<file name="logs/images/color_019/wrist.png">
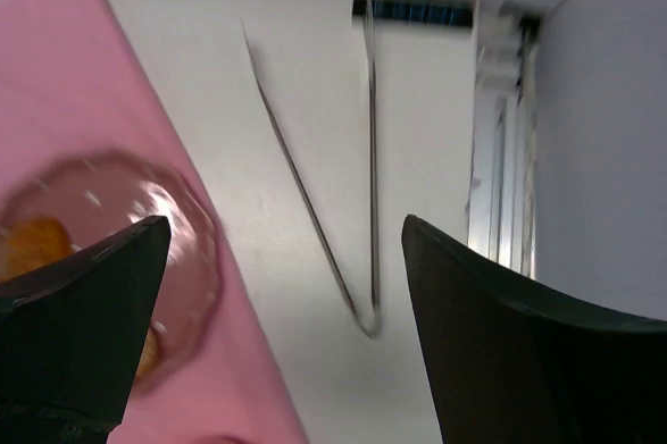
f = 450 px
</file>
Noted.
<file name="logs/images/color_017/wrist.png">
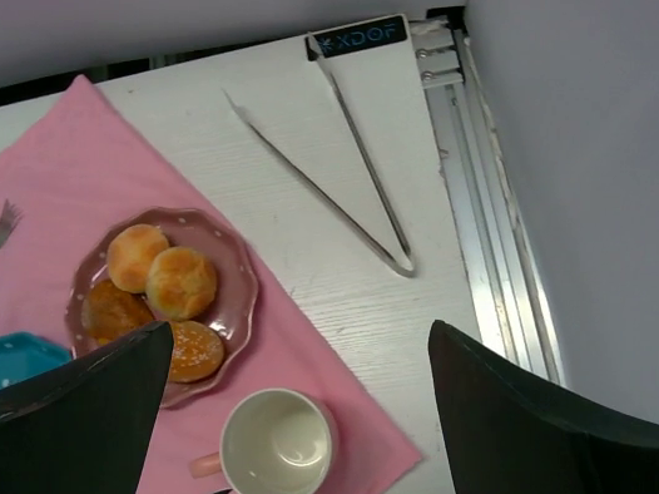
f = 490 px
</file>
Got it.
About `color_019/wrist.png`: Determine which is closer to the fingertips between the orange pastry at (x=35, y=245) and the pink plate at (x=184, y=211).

the pink plate

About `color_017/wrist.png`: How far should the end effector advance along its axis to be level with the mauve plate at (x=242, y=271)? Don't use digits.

twenty-two centimetres

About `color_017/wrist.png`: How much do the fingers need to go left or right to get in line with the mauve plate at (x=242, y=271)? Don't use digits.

seven centimetres left

